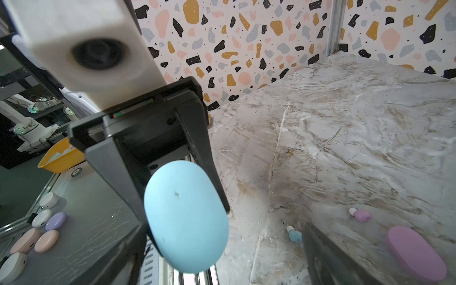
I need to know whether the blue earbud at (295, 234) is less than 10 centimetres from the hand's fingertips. no
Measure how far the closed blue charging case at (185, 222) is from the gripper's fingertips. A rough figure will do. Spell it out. two centimetres
